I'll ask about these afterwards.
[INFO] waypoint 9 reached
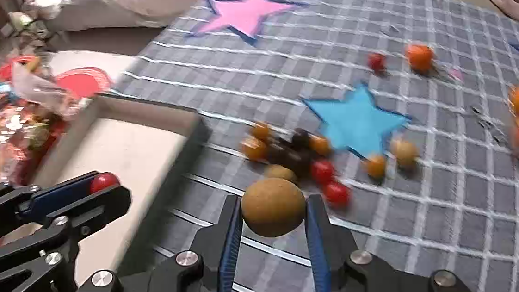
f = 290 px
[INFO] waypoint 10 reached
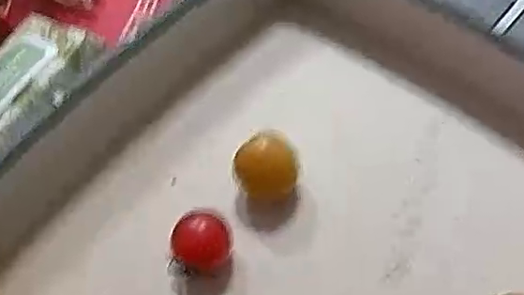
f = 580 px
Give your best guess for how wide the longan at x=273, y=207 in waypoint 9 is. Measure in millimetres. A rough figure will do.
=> The longan at x=273, y=207 in waypoint 9 is approximately 25 millimetres in width.
